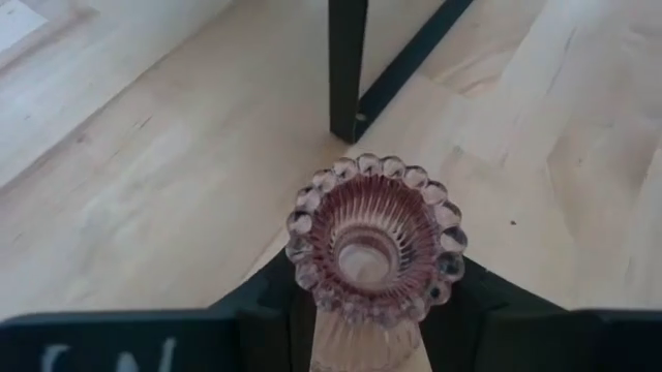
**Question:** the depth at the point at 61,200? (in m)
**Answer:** That's 0.175 m.

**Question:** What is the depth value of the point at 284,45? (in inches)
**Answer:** Close to 8.7 in.

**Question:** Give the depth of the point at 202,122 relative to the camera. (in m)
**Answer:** 0.195 m or so.

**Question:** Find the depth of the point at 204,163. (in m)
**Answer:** I'd estimate 0.184 m.

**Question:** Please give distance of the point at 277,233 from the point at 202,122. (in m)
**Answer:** ~0.083 m

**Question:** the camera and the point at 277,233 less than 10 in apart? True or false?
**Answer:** True.

